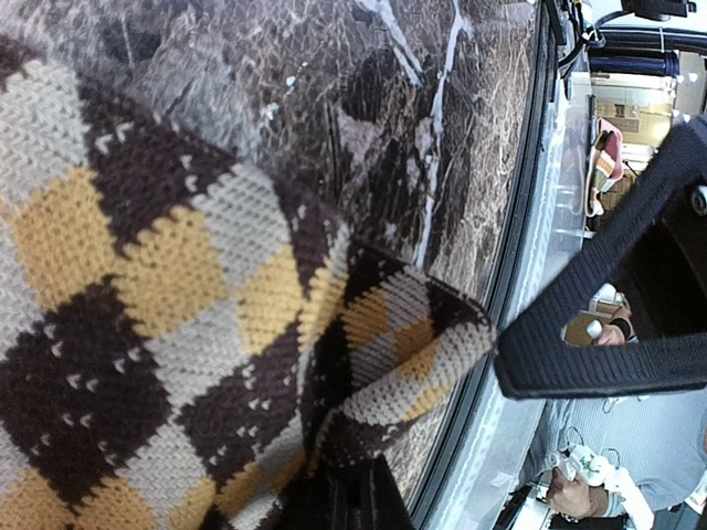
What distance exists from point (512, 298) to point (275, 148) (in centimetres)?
20.6

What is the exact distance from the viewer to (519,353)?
0.247ft

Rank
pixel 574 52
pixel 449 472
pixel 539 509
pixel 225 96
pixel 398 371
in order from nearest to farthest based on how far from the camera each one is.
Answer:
pixel 225 96, pixel 398 371, pixel 449 472, pixel 574 52, pixel 539 509

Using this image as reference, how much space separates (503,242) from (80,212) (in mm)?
196

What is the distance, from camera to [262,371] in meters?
0.073

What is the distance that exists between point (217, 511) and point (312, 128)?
87mm

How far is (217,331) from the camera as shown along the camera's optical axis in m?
0.063

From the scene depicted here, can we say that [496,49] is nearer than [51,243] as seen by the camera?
No

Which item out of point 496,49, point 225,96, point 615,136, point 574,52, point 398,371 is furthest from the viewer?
point 615,136

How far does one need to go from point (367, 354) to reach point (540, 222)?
0.725 ft

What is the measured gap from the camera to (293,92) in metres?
0.072

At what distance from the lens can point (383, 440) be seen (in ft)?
0.261

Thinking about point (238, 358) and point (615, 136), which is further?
point (615, 136)

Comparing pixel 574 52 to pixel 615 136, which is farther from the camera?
pixel 615 136

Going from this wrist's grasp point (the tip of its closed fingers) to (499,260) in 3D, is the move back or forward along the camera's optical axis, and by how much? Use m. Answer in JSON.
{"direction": "forward", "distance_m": 0.108}

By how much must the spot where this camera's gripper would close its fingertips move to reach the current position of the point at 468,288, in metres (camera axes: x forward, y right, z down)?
(0.074, 0.054, -0.044)

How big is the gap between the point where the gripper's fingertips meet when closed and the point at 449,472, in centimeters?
14.6

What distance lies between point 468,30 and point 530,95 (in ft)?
0.371

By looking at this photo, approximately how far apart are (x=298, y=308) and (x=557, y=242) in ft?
1.138

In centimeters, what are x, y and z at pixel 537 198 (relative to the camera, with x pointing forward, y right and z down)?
(24.8, 14.0, -4.9)

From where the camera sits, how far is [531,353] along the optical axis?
74 mm

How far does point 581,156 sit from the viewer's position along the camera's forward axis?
1.493 feet

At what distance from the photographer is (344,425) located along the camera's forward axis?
0.082 meters

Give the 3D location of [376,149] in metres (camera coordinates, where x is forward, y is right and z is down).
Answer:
(0.097, 0.008, -0.031)

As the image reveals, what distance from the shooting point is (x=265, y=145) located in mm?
70

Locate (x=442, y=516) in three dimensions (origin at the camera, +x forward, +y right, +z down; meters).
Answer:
(0.212, 0.066, 0.169)

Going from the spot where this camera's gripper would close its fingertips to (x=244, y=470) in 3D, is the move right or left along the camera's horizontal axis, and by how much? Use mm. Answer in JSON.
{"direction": "left", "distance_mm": 24}
